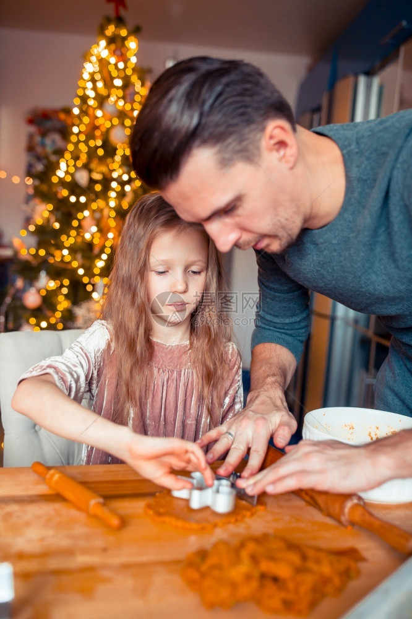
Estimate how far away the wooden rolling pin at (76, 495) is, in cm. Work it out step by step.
Edge pixels: (31, 465), (122, 525)
Actual size ≈ 13.7 cm
Size in pixels = √((122 - 31)² + (525 - 465)²) = 109 px
Focal length ≈ 520 px
Depth = focal length × actual size / size in pixels = 520 × 13.7 / 109 = 65.4 cm
